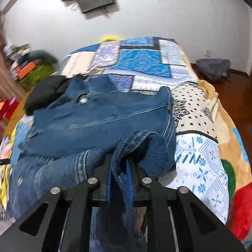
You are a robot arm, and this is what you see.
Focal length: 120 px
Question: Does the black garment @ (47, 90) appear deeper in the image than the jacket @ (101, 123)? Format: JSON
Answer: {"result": true}

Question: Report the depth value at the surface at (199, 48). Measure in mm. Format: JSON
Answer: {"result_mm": 1053}

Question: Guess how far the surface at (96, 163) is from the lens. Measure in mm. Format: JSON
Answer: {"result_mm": 121}

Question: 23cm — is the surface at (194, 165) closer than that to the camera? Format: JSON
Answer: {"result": true}

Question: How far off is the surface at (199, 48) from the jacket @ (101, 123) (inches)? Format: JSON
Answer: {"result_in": 63.4}

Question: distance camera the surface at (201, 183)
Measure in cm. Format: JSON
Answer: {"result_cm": 12.2}

